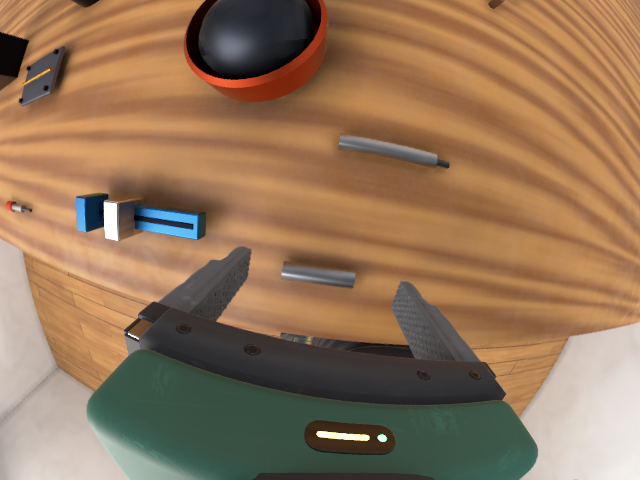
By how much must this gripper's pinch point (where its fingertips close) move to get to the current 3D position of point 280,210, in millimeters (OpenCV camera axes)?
(-36, -54, 25)

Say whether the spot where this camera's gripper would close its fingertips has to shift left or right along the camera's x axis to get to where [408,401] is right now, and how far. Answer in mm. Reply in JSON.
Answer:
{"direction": "right", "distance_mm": 20}

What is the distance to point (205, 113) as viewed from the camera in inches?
7.43

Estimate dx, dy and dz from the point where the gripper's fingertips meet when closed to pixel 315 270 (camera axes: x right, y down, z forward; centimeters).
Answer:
(-0.7, -0.5, 2.3)

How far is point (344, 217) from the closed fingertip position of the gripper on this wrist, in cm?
5.7

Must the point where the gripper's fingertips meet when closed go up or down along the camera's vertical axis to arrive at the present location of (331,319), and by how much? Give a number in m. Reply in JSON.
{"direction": "down", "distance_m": 0.045}

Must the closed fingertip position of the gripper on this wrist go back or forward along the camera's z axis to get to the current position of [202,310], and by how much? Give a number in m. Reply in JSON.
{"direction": "back", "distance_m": 0.085}

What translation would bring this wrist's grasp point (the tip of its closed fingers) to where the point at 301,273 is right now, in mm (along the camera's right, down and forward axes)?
(-18, -2, 22)

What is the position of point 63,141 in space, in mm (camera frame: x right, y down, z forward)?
(-324, -124, 188)

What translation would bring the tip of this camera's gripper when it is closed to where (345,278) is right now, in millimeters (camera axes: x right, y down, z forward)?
(18, 2, 23)

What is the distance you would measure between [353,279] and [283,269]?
0.058 meters

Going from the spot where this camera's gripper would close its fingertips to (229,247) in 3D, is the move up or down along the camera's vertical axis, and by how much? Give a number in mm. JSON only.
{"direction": "up", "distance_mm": 23}

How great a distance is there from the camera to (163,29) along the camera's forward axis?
0.163 meters

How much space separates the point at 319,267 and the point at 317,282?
0.012m

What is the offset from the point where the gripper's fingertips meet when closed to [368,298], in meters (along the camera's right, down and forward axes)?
(0.041, 0.024, 0.043)

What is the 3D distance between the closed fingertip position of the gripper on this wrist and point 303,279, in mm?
29

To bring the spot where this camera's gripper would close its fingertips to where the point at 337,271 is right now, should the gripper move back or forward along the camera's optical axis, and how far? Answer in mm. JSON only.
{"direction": "forward", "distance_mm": 25}

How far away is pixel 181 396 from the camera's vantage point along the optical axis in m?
0.040

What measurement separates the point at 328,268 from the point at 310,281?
0.060ft

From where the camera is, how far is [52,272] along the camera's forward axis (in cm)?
109.5
